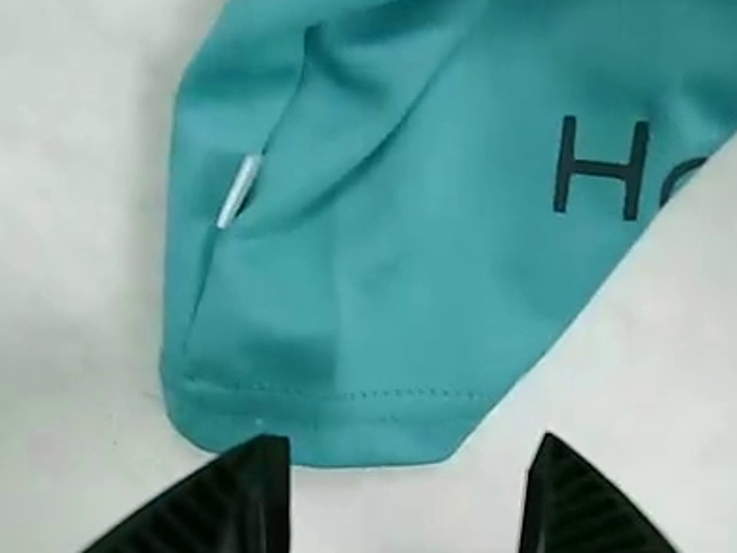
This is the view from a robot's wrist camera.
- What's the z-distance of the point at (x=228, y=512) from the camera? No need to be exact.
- approx. 11 centimetres
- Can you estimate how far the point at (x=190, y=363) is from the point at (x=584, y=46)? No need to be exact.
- approx. 10 centimetres
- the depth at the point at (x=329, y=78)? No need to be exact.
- approx. 17 centimetres
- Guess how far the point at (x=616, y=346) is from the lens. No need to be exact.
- approx. 19 centimetres
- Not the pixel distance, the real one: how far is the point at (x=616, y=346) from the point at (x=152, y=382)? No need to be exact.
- approx. 10 centimetres
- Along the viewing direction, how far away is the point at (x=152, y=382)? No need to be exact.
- approx. 20 centimetres
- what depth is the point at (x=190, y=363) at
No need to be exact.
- approx. 18 centimetres
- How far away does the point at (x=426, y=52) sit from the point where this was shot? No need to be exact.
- approx. 17 centimetres
